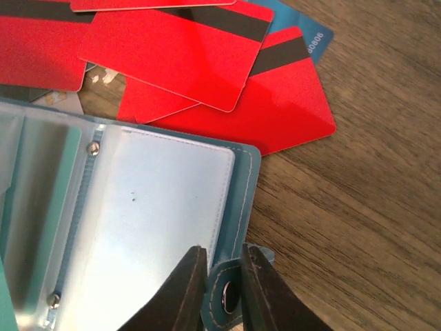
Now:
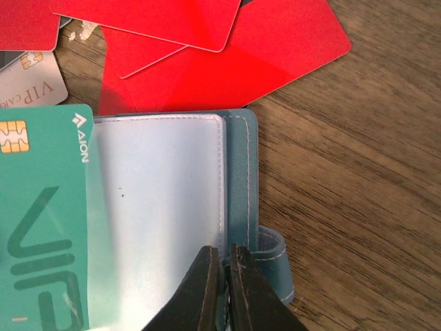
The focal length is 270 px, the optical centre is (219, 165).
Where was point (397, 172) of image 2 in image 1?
[377, 222]
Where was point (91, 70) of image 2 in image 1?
[112, 112]
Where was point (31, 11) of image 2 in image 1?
[59, 54]
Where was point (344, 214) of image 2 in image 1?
[333, 255]
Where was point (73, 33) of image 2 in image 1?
[96, 76]
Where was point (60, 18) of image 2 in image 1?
[87, 63]
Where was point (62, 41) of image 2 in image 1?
[86, 82]
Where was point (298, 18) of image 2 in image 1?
[301, 85]
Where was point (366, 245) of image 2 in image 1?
[350, 283]
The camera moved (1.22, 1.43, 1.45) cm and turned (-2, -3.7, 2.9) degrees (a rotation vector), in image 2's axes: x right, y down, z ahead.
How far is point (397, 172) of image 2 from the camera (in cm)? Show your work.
Same point in image 1: (377, 222)
Lens distortion: small
With the camera's turn undone = (377, 222) rotated by (2, 3.7, -2.9) degrees = (403, 206)
Parallax in y = 206 - 172 = 34 px
Pixels from centre = 206 - 165 = 41 px
Depth = (focal length * move down - pixels from centre * move ahead) / parallax = (270 * 1.43 - 41 * 1.45) / 34 = (386.1 - 59.45) / 34 = 326.65 / 34 = 9.6 cm
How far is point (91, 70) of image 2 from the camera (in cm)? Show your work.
Same point in image 1: (112, 112)
Lens distortion: small
With the camera's turn undone = (112, 112) rotated by (2, 3.7, -2.9) degrees = (128, 108)
Parallax in y = 108 - 70 = 38 px
Pixels from centre = 108 - 165 = -57 px
Depth = (focal length * move down - pixels from centre * move ahead) / parallax = (270 * 1.43 - (-57) * 1.45) / 38 = (386.1 - (-82.65)) / 38 = 468.75 / 38 = 12.3 cm
